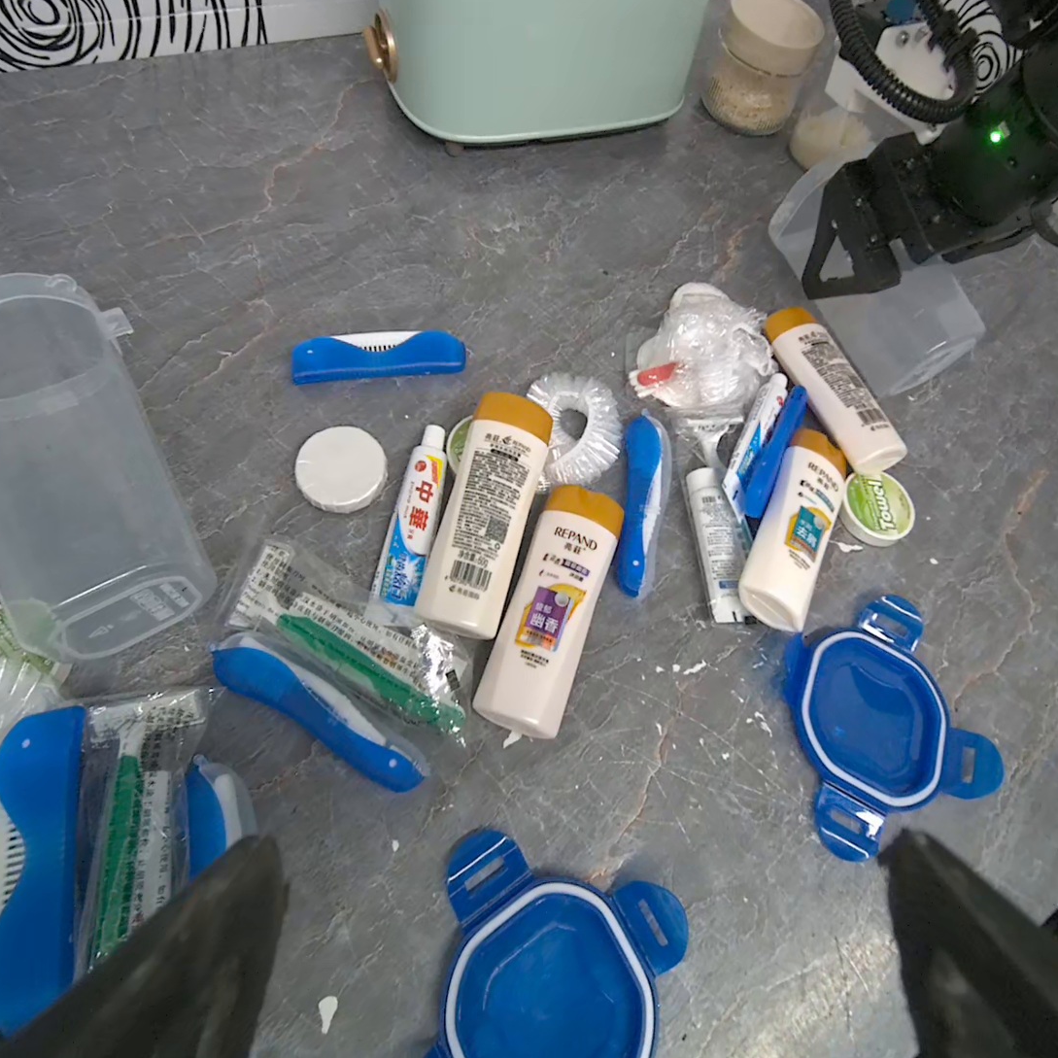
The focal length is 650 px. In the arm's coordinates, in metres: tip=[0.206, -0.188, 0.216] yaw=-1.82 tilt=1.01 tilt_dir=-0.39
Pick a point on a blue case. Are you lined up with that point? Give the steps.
Blue case: at (563, 955)
Spot straight below the gripper: (473, 880)
Offset right in the image ≈ 0.038 m
Offset up in the image ≈ -0.024 m
Image right, in the arm's axes = (cos(yaw), sin(yaw)) = (cos(-1.82), sin(-1.82)) = (-0.247, -0.969)
Image up, in the arm's axes = (-sin(yaw), cos(yaw)) = (0.969, -0.247)
Move = offset right × image right + offset up × image up = 0.038 × (-0.247, -0.969) + (-0.024) × (0.969, -0.247) = (-0.033, -0.031) m
Target = tip + move = (0.206, -0.188) + (-0.033, -0.031) = (0.173, -0.219) m
Distance to move = √((-0.033)² + (-0.031)²) = 0.045 m
Lined up (within 0.02 m)? 0.045 ≥ 0.02, so no
